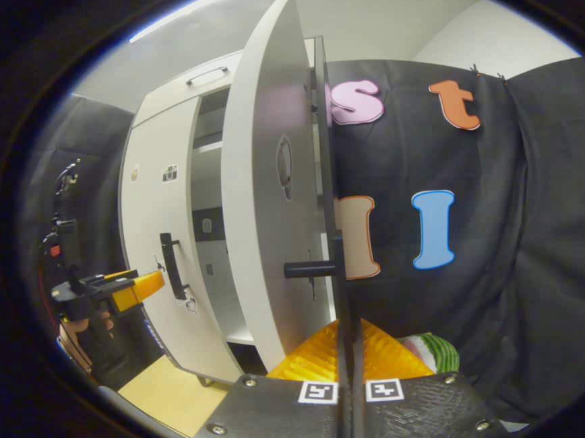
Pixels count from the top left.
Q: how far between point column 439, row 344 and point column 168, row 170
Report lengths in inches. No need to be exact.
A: My estimate is 16 inches.
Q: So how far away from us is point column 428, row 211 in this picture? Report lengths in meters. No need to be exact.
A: It's roughly 0.30 meters from the lens.
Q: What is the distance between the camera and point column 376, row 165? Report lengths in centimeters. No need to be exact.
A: Point column 376, row 165 sits about 32 centimeters away.
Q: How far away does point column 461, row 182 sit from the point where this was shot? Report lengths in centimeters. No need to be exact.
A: Point column 461, row 182 sits about 28 centimeters away.
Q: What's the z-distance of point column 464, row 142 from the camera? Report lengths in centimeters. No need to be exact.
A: It's 27 centimeters away.
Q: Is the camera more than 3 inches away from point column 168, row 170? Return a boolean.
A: true
